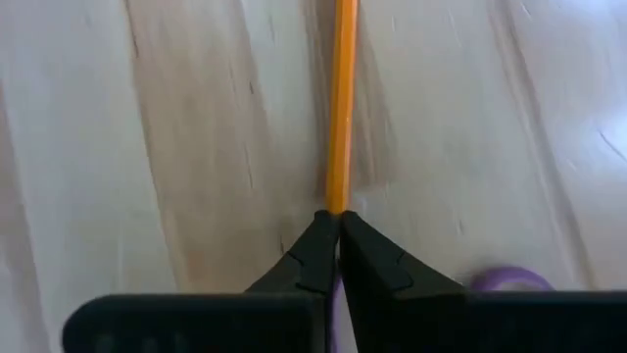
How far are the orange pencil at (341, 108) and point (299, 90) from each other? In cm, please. I get 1.7 cm.
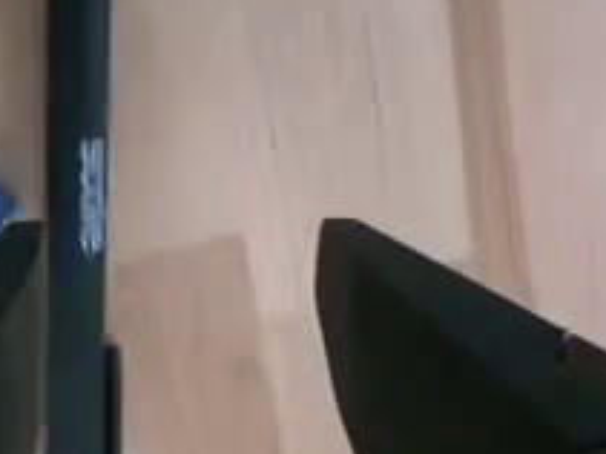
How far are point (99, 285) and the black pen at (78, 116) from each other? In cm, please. I get 3.0 cm.
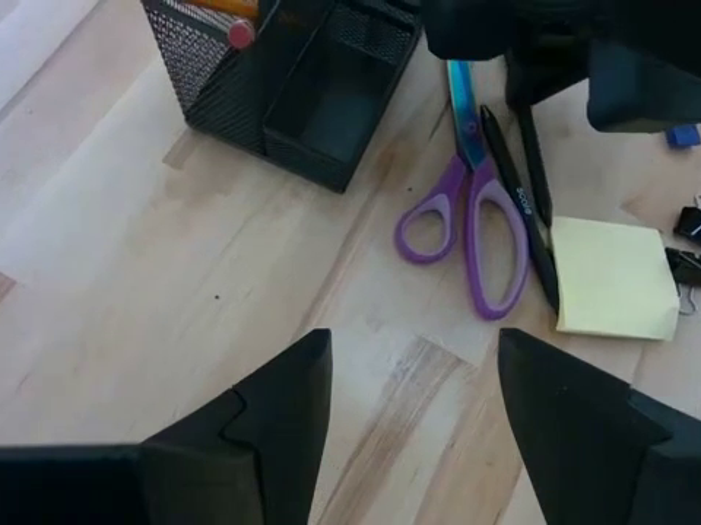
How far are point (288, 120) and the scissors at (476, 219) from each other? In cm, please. I get 12.9 cm.
